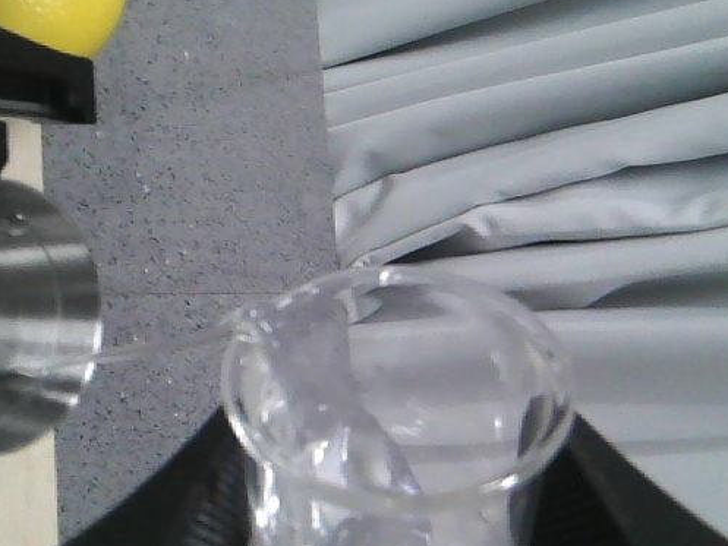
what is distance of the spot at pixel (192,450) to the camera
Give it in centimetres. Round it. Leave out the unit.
10
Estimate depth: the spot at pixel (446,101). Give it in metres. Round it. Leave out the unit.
0.58
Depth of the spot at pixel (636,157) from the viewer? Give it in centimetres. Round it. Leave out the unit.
51
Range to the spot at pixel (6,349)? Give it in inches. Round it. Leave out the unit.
5
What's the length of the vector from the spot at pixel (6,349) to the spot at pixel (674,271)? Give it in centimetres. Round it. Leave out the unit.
47
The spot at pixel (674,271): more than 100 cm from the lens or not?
No.
